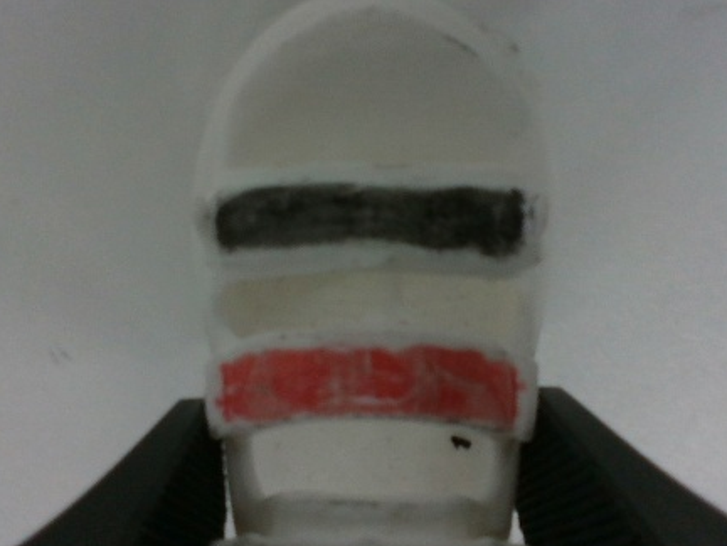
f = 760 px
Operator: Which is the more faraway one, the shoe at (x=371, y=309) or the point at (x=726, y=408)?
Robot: Looks like the point at (x=726, y=408).
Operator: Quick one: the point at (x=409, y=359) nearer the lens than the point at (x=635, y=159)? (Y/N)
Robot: Y.
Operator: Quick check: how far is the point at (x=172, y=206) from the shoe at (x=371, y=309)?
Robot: I'd say 4.7 centimeters.
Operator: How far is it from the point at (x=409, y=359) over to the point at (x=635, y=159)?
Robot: Roughly 5.7 centimeters.
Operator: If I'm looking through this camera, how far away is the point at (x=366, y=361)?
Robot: About 8.7 centimeters.
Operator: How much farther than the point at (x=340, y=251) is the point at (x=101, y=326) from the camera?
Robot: The point at (x=101, y=326) is farther by 3.8 centimeters.
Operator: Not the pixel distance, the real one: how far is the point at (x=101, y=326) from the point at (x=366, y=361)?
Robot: approx 6.0 centimeters
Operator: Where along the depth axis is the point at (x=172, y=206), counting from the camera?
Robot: Close to 12.2 centimeters.
